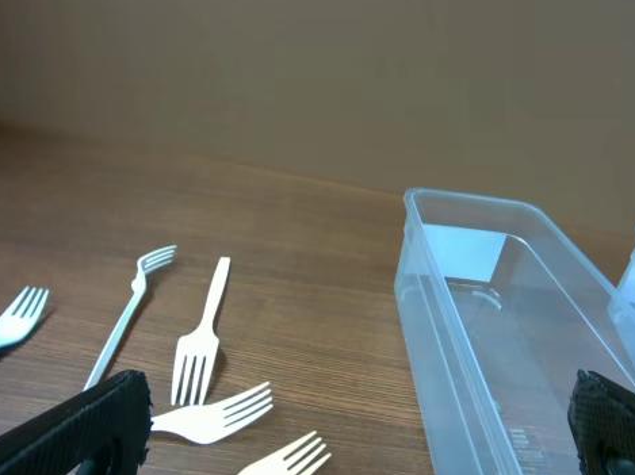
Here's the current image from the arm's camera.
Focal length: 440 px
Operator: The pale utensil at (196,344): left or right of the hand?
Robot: left
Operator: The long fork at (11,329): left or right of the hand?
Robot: left
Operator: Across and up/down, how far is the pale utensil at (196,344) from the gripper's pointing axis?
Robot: left by 12.0 cm and down by 13.9 cm
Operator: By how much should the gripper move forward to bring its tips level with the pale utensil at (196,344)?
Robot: 18.1 cm
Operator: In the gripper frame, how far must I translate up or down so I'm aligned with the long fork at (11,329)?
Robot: down by 12.0 cm
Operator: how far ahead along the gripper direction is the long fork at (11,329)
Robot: 17.3 cm
